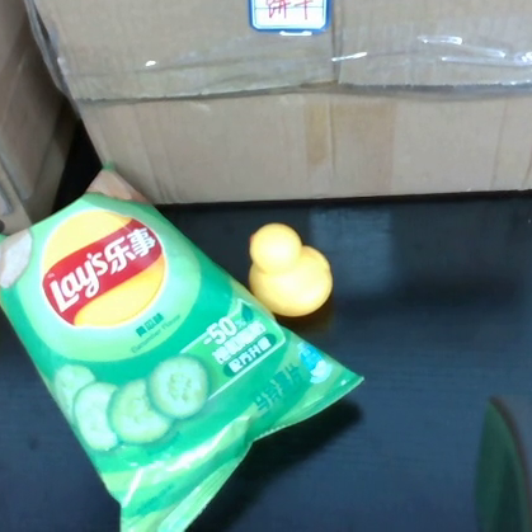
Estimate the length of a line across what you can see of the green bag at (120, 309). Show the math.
Actual span: about 15.6 cm
Opposite edges: (46, 220), (243, 456)
Span in pixels = sqrt((243 - 46)^2 + (456 - 220)^2) = 307 px
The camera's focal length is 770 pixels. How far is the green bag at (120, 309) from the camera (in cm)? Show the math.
Depth = focal length * actual span / span in pixels = 770 * 15.6 / 307 = 39.1 cm
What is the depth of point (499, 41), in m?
0.375
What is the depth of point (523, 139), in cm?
43.7
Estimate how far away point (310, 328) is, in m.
0.436
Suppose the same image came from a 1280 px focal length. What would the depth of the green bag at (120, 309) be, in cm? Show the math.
Depth = focal length * actual span / span in pixels = 1280 * 15.6 / 307 = 65.0 cm
